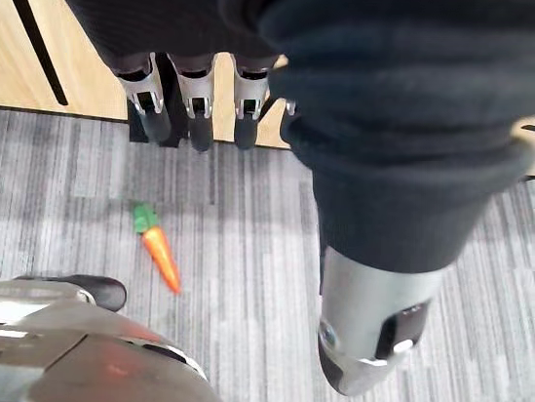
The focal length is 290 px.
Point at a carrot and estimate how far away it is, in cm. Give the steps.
Location: (146, 222)
Opposite edges: (137, 206), (180, 291)
Apparent size = √((180 − 137)² + (291 − 206)²) = 95 px
Real size ≈ 19.7 cm
Distance = focal length × real size / apparent size = 290 × 19.7 / 95 = 60.1 cm
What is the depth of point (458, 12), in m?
0.043
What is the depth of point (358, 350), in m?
0.098
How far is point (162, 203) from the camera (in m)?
0.635
